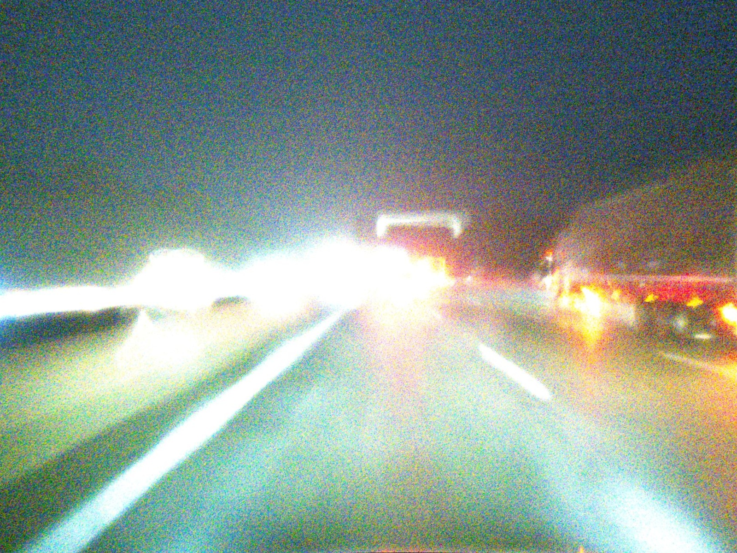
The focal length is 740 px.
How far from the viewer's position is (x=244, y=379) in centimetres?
1019

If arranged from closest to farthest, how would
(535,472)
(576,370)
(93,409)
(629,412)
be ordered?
(535,472), (93,409), (629,412), (576,370)

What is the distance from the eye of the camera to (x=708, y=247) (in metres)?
13.5

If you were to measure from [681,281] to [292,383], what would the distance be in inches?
428

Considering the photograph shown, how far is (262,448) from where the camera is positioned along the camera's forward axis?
252 inches

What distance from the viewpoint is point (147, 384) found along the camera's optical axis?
8.79 meters

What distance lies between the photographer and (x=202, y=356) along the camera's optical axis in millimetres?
11423

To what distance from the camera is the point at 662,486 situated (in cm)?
535

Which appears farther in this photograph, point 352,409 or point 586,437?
point 352,409

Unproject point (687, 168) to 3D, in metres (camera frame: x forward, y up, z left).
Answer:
(17.06, 2.41, -7.46)

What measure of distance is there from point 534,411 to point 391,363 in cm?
458

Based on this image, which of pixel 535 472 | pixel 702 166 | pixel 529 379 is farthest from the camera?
pixel 702 166

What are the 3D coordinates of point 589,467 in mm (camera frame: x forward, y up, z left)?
(5758, -1424, -1734)

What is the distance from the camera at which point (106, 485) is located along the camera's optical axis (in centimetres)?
537

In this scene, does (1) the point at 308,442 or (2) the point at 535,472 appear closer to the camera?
(2) the point at 535,472

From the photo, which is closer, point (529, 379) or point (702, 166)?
point (529, 379)

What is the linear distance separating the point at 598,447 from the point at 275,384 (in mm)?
5188

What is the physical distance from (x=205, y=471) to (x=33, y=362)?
183cm

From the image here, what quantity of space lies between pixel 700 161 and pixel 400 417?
38.8ft

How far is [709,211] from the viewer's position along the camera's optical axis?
44.0ft

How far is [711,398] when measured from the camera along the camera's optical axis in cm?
888

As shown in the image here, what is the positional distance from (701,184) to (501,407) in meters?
10.3

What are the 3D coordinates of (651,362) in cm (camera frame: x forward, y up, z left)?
(1258, -142, -486)
